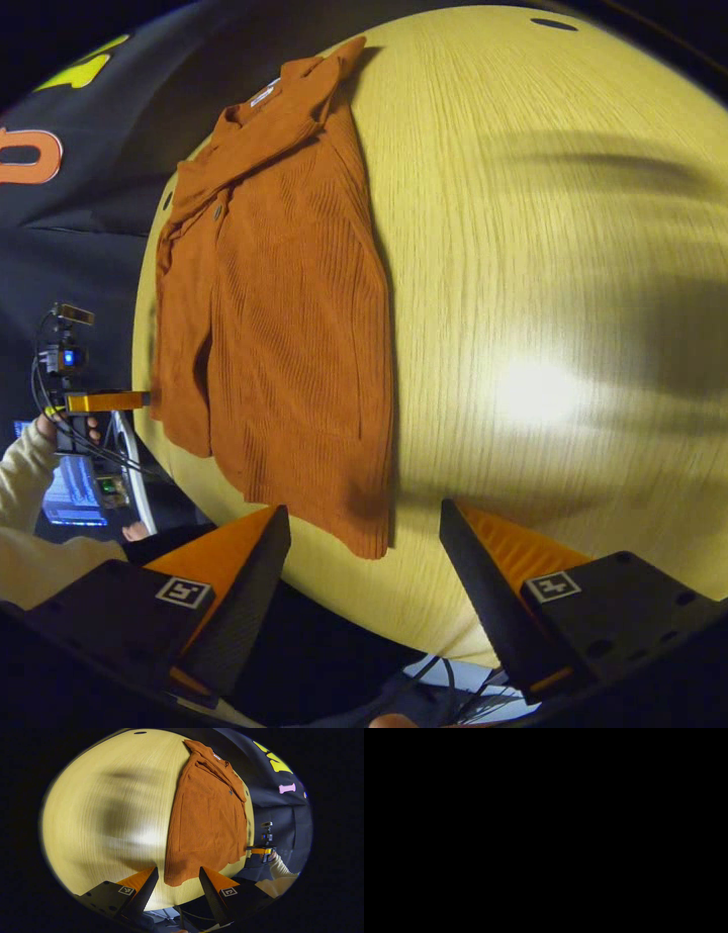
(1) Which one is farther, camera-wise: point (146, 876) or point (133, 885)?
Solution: Point (146, 876), by depth.
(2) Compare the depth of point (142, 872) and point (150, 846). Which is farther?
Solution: Point (150, 846), it's more distant.
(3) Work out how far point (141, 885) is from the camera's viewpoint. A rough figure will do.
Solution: Roughly 8 centimeters from the viewpoint.
